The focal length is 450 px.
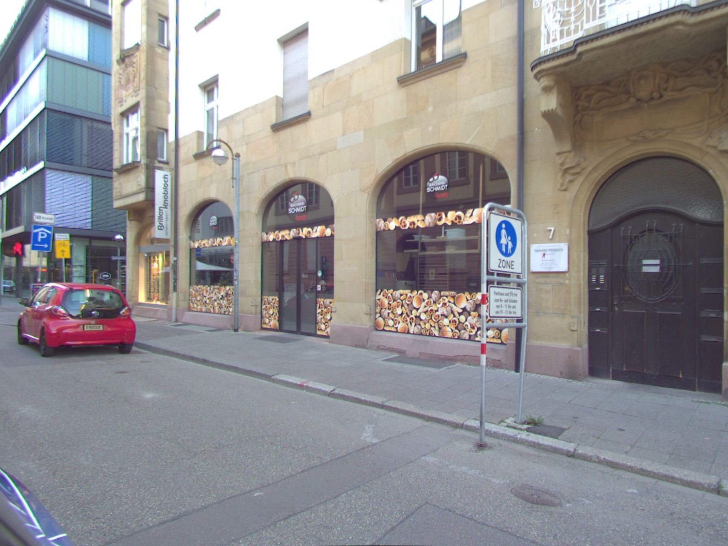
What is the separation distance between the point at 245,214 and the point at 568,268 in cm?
856

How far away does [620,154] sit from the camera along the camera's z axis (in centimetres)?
594

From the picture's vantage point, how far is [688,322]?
18.4ft

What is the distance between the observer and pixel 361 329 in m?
9.15

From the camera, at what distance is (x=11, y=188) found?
32.1 meters

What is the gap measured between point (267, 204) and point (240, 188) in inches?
42.2

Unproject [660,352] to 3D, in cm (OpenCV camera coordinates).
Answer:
(385, 100, 577)

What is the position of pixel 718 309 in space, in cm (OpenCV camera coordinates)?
(433, 43, 539)

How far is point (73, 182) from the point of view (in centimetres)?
2711

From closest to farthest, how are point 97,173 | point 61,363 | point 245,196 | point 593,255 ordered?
point 593,255, point 61,363, point 245,196, point 97,173

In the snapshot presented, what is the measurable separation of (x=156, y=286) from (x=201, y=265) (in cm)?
324

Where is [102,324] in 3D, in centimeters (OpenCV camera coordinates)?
(-535, 103, 949)

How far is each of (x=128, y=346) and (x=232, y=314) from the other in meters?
3.09

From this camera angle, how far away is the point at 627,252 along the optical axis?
6116 millimetres

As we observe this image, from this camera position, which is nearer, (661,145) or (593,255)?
(661,145)

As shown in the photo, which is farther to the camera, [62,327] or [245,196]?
[245,196]

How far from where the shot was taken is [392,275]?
9584 millimetres

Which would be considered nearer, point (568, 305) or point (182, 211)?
point (568, 305)

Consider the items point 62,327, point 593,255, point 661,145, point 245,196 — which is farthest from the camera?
point 245,196

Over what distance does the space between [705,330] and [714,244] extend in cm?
104

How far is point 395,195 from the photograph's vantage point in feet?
31.7

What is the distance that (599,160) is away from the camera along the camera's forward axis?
19.9 feet

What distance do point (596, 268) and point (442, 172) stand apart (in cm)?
436
